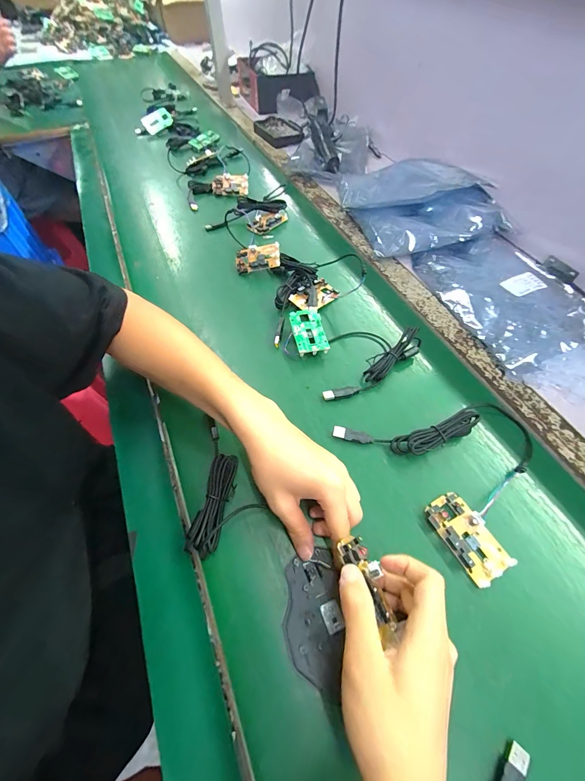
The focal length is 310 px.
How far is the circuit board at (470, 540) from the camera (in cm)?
30.5
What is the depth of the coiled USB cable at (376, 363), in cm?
42.1
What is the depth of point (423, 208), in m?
0.569
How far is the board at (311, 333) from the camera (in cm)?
44.3
